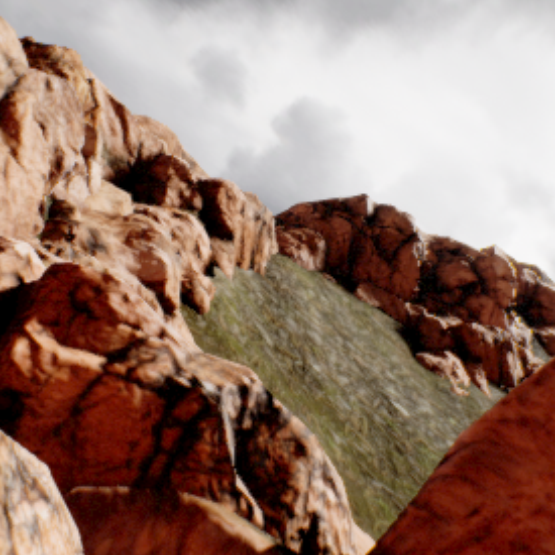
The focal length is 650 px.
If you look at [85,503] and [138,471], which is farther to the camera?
[138,471]

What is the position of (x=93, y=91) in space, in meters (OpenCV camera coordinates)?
(-12.11, -12.36, 41.89)

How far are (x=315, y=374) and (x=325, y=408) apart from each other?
3442 mm

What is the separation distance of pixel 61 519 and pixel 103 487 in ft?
9.46

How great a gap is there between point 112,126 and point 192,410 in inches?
1310

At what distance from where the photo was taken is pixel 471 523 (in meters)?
16.3

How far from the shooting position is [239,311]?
4174 centimetres

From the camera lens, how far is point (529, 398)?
1838 cm

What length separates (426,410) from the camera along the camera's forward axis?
4965 cm

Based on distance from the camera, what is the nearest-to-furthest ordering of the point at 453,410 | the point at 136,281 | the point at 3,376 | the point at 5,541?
1. the point at 5,541
2. the point at 3,376
3. the point at 136,281
4. the point at 453,410

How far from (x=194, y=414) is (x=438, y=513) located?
6590mm

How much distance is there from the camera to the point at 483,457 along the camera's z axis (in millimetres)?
17514

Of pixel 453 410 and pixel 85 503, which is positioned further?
pixel 453 410

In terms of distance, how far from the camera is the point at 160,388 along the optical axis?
54.7ft

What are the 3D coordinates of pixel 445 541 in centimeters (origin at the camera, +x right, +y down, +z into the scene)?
(407, 634, 1621)

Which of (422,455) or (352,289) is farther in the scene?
(352,289)

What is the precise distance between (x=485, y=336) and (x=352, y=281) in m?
14.3

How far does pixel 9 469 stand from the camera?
930 centimetres

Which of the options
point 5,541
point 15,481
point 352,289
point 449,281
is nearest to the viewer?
point 5,541

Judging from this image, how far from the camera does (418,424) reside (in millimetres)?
46115

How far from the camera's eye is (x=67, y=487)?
49.1ft

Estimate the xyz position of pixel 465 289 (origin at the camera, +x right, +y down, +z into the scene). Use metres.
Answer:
(22.50, 1.20, 77.38)

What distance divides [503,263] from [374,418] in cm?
4096
